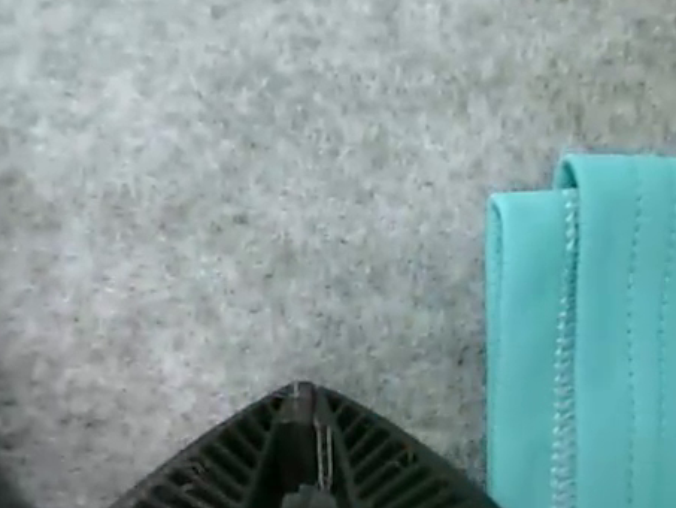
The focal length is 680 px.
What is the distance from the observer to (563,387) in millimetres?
116

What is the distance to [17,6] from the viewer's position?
0.414 feet

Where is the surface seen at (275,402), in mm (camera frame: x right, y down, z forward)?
(-11, 26, 116)

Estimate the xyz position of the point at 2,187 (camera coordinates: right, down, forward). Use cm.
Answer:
(-6.1, -1.2, 12.4)

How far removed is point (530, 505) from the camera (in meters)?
0.115

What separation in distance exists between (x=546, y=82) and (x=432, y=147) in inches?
0.97

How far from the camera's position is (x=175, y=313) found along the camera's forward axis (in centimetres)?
12.4

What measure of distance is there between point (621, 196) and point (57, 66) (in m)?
0.104

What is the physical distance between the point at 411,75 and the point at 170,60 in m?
0.044

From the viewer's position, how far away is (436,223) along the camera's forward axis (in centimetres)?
12.7

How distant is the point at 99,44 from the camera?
12.6cm

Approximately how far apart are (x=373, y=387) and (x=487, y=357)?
0.85 inches

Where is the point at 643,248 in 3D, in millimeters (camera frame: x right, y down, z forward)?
(54, -1, 120)

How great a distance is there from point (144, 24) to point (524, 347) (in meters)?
0.090

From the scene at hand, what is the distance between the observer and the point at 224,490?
3.82 inches

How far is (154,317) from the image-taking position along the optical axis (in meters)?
0.124

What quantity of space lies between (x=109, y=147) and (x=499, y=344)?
0.258 feet

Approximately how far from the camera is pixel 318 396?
0.381 feet
